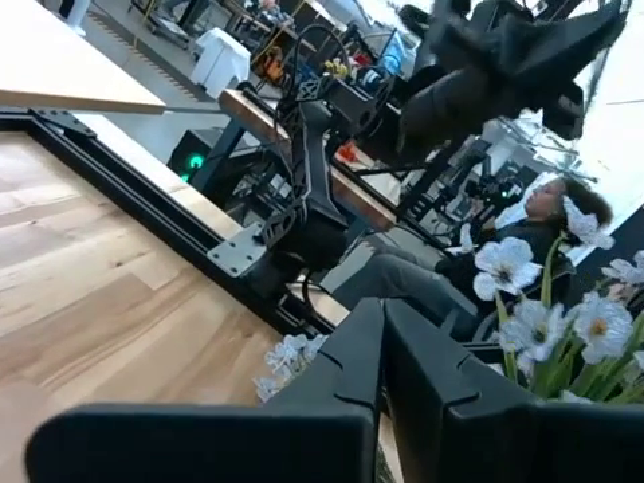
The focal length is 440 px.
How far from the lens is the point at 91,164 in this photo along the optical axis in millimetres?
581

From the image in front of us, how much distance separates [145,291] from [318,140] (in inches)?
13.07

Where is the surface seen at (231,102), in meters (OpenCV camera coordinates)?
(-0.317, -0.490, 1.555)

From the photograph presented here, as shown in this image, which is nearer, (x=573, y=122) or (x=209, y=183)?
(x=573, y=122)

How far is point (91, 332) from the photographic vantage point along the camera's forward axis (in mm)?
392

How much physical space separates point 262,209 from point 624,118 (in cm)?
339.7

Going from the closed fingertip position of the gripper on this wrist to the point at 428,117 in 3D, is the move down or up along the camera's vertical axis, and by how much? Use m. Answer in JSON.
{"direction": "up", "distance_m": 0.142}

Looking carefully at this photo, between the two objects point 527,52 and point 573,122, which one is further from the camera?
point 573,122

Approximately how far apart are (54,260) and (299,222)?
0.832ft

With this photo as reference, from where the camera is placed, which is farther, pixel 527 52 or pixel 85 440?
pixel 527 52

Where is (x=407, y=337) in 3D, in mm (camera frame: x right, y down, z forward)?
(16, 18, 81)

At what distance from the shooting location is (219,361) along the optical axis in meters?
0.459

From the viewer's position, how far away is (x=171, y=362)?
0.419 metres

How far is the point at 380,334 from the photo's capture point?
83 mm

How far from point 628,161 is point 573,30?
13.993 feet

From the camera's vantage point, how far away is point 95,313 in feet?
1.351

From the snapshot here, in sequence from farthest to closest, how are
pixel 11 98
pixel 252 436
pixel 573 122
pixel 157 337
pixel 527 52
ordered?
pixel 11 98
pixel 157 337
pixel 573 122
pixel 527 52
pixel 252 436

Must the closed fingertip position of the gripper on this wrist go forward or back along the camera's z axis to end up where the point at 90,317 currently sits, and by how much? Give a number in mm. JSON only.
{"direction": "forward", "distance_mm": 296}

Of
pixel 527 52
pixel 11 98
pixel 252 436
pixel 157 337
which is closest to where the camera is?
pixel 252 436

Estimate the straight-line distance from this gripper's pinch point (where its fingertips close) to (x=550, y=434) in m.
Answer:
0.073

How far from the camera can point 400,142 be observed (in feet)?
1.523

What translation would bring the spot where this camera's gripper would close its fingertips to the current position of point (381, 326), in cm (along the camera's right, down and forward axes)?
(-0.4, -0.3, -2.2)

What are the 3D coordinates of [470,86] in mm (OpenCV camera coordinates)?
(128, -133, 367)

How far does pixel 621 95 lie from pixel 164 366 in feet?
14.901

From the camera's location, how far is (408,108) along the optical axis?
44.4 cm

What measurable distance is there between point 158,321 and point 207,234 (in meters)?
0.183

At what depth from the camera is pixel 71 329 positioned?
1.256 feet
